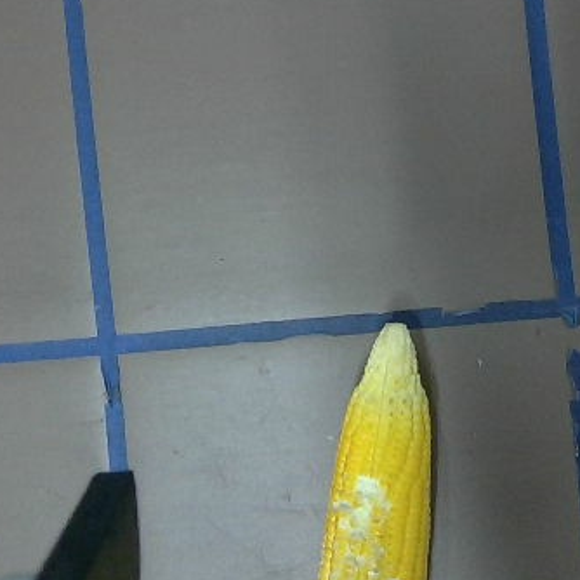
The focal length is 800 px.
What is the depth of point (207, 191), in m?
0.420
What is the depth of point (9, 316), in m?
0.431
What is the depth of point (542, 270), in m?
0.403
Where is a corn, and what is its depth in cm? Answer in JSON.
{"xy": [381, 516], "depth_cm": 36.7}
